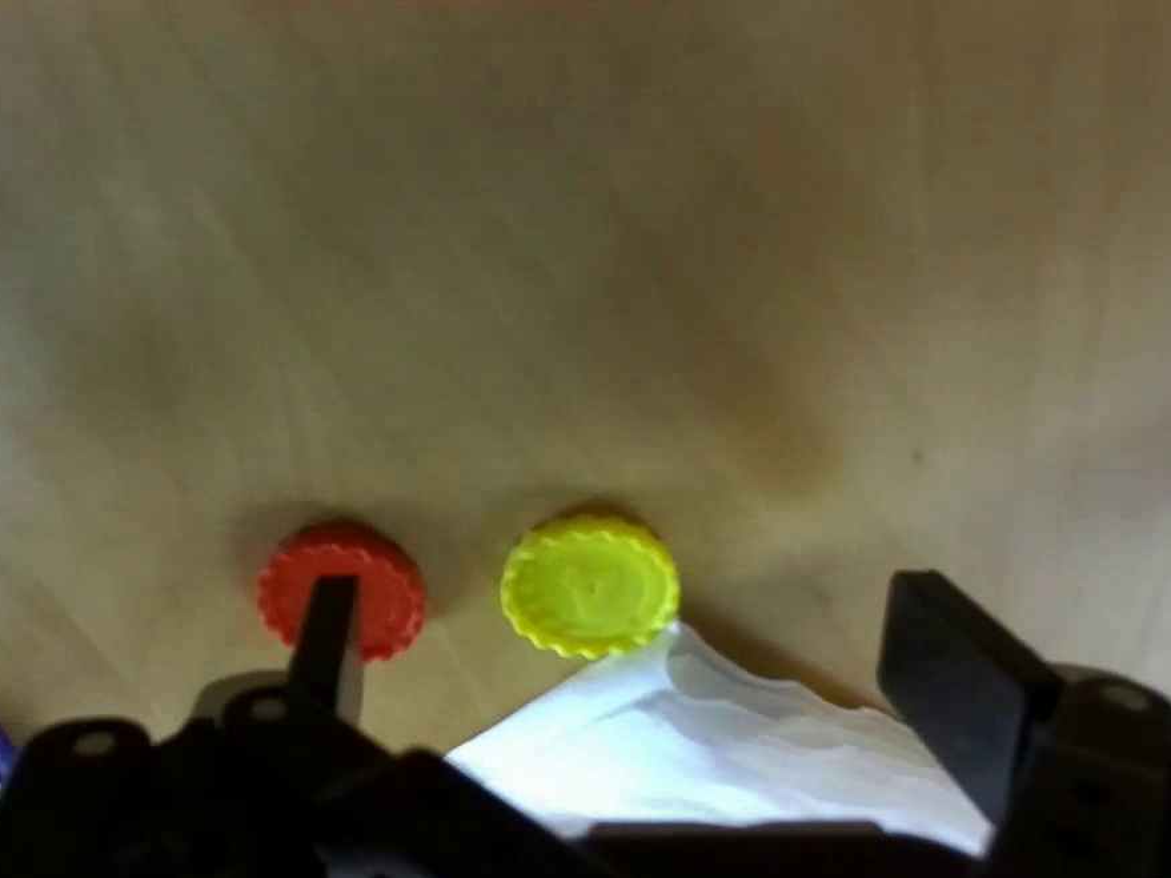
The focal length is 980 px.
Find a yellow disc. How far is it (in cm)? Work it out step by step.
Pixel: (589, 588)
Edge pixels: (500, 586), (680, 586)
Span in pixels = 680 - 500 = 180 px
True span ≈ 3.2 cm
Distance = focal length * true span / span in pixels = 980 * 3.2 / 180 = 17.4 cm
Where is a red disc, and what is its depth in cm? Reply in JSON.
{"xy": [390, 582], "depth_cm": 18.2}
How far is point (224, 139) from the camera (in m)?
0.138
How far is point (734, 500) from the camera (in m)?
0.168
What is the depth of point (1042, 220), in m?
0.134
